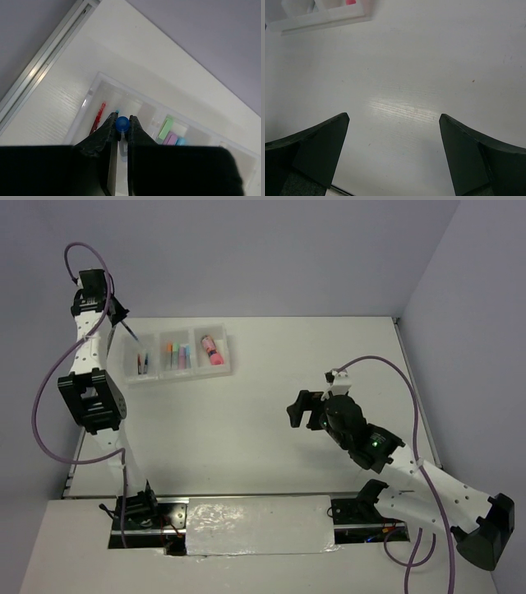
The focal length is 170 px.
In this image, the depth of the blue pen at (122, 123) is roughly 4.6 inches.
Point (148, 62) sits 13.9 inches from the camera.
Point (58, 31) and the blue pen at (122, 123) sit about 11.0 inches from each other.
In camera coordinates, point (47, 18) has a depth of 10.8 inches.
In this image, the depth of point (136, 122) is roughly 4.8 inches.
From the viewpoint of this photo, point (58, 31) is 12.5 inches away.
